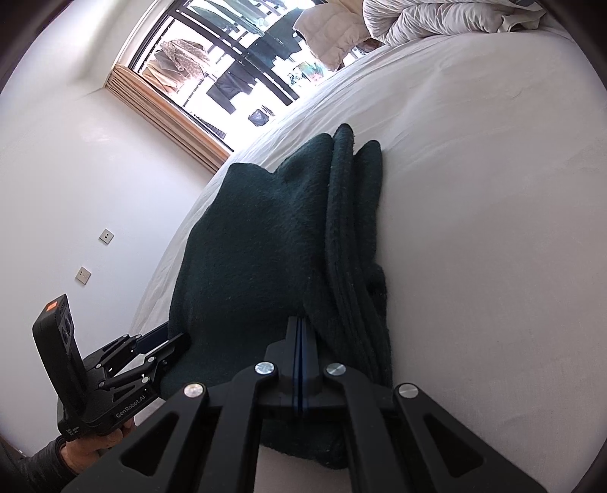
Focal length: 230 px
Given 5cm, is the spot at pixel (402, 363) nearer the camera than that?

Nope.

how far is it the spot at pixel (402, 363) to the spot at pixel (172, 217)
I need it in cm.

205cm.

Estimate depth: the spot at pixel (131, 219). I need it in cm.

139cm.

